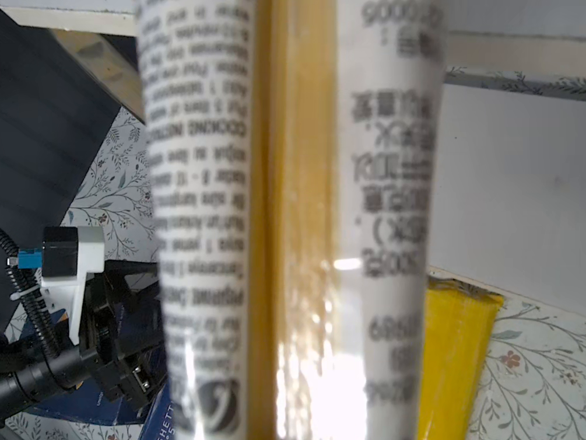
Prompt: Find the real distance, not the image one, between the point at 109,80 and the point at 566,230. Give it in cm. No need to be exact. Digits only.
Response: 42

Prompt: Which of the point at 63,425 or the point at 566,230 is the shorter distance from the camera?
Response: point at 566,230

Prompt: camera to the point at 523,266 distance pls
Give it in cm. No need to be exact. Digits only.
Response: 35

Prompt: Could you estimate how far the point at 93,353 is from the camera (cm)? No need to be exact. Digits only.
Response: 34

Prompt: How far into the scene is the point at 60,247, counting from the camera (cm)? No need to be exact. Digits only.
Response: 32

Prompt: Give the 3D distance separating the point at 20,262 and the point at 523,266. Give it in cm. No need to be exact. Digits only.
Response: 43

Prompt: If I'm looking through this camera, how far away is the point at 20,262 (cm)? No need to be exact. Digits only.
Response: 32

